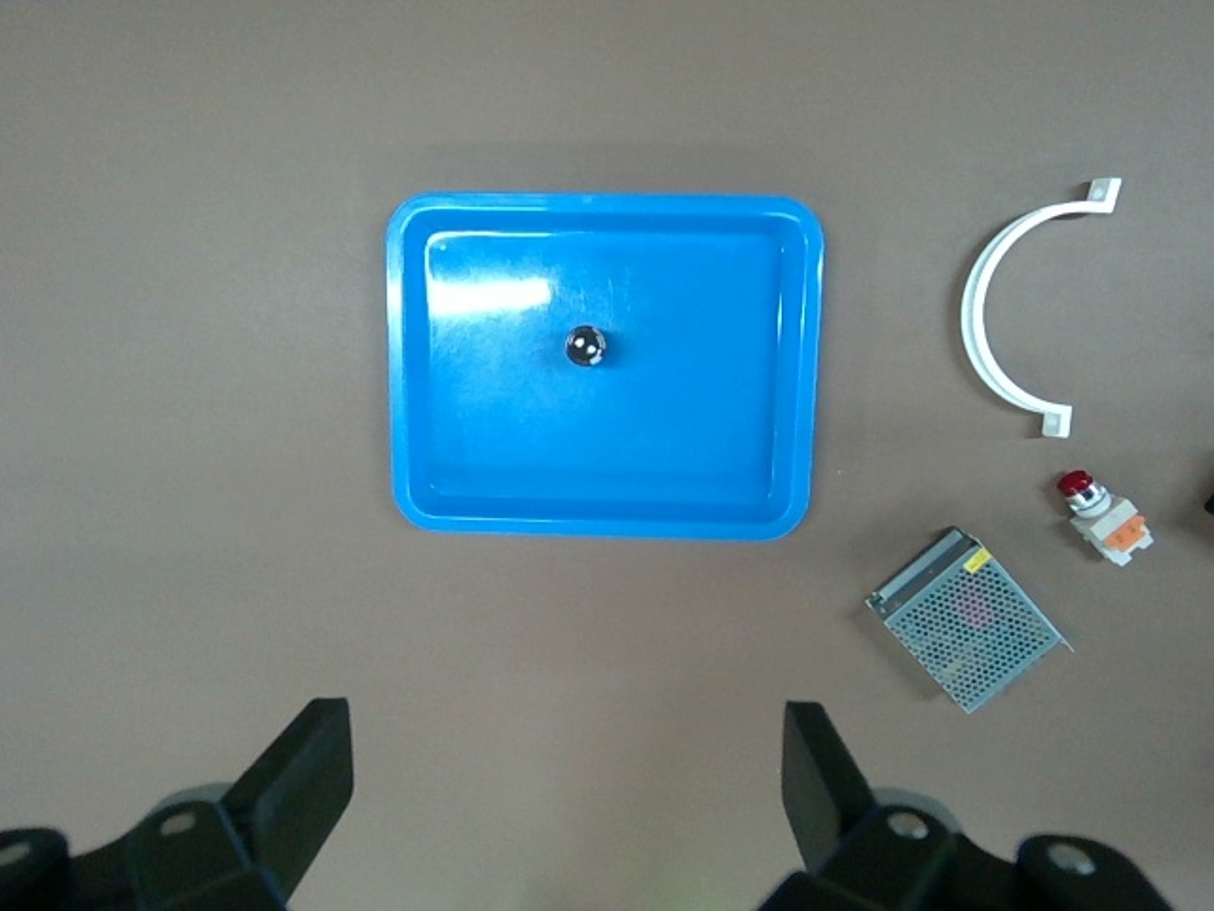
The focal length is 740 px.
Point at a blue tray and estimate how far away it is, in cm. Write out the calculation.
Location: (412, 382)
Opposite edges: (390, 364), (816, 369)
Span in pixels = √((816 − 390)² + (369 − 364)²) = 426 px
Actual span ≈ 33.2 cm
Depth = focal length × actual span ÷ span in pixels = 740 × 33.2 ÷ 426 = 57.7 cm
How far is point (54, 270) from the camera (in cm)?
59.8
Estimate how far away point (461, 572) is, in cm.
62.9
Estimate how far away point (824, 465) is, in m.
0.607
